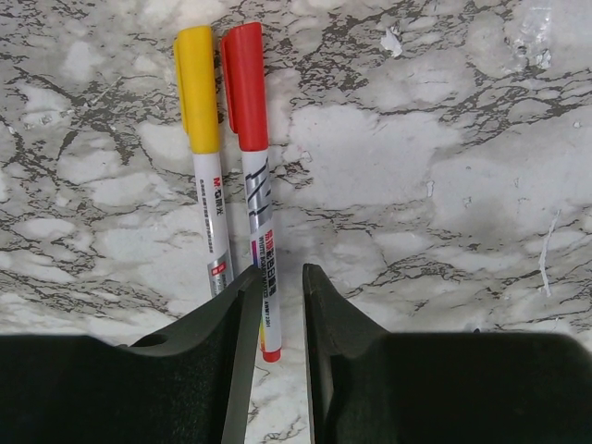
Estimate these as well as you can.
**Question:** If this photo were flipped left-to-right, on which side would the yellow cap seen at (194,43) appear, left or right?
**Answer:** Right.

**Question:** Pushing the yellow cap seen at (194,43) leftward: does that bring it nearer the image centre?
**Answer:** No.

